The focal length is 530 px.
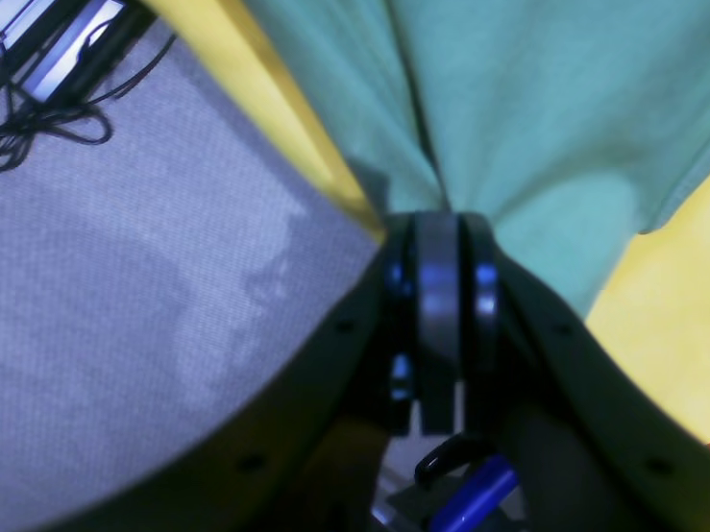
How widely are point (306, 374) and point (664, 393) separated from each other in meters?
0.205

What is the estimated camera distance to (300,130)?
152 mm

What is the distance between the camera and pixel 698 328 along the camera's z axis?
20.2 centimetres

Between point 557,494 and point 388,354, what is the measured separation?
36mm

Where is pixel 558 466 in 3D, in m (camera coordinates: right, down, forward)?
(0.028, 0.028, 0.070)

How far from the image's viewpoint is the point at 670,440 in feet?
0.180

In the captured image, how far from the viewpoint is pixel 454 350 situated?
0.090m

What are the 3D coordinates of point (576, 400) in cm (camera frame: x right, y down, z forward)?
(2.8, 1.7, 6.3)

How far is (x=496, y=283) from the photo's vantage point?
0.089 metres

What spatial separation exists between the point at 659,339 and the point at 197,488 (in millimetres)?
205

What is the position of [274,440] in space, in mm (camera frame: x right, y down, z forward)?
(-9, 20, 63)

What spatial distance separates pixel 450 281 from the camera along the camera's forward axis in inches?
3.55

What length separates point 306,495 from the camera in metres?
0.063

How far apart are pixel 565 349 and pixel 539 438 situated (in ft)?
0.050

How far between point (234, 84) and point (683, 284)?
0.583 ft

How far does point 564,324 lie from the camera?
7.9 centimetres

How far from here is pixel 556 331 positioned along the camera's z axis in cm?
7.8
